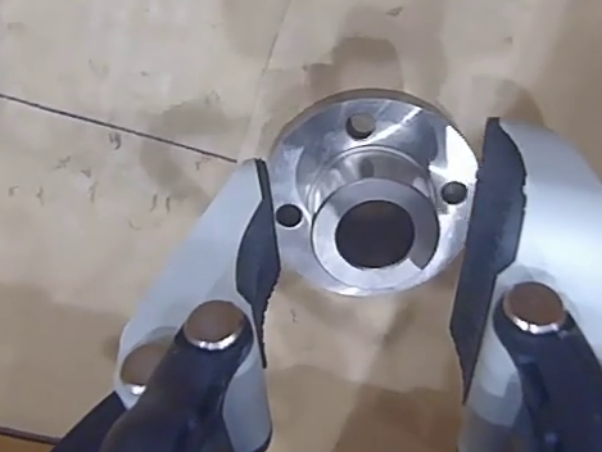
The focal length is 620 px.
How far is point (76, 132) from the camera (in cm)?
14.7
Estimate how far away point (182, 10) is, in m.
0.14
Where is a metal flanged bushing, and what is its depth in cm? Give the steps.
Location: (372, 177)
Endpoints: (364, 92), (385, 292)
Size in pixels = sqrt((385 - 364)^2 + (292 - 92)^2) = 201 px
Actual size: about 4.4 cm
Distance from the camera = focal length * actual size / size in pixels = 620 * 4.4 / 201 = 13.6 cm
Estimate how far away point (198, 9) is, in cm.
13.7
